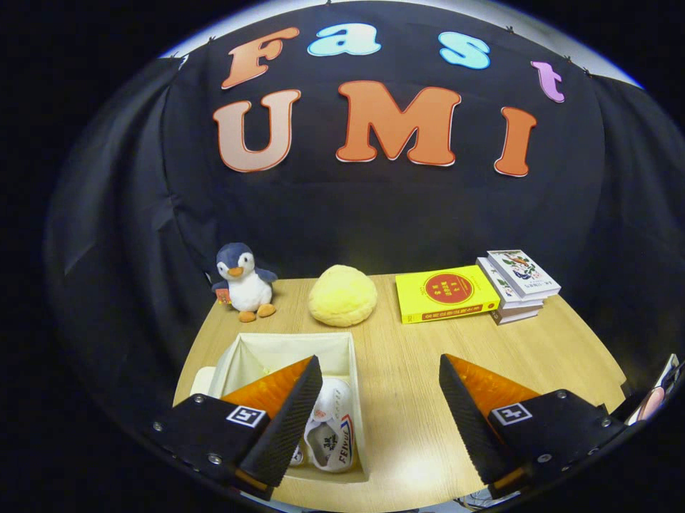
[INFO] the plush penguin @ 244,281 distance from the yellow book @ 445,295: 51.5 centimeters
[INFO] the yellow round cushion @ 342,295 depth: 50.0 centimeters
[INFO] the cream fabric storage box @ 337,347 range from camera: 34.5 centimeters
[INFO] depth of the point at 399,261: 80.0 centimeters
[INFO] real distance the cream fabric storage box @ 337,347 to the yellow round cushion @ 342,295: 17.0 centimeters
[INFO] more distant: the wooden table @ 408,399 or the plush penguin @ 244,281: the plush penguin
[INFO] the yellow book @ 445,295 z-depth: 55.2 centimeters
